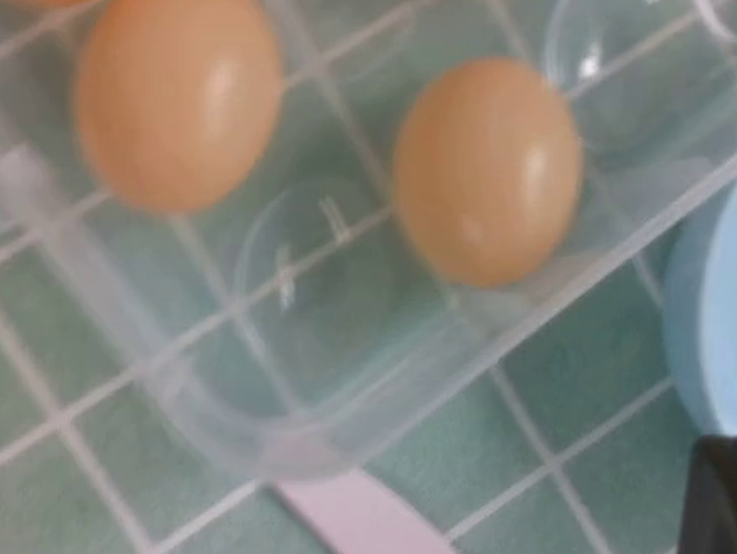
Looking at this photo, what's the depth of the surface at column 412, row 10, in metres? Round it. about 0.26 metres
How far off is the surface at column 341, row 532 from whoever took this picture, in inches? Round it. about 10 inches
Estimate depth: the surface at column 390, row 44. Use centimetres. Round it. about 26 centimetres
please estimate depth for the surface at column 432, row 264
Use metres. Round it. about 0.24 metres
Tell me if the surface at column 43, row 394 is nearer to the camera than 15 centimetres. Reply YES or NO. NO
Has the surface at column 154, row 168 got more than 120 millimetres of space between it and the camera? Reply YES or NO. YES
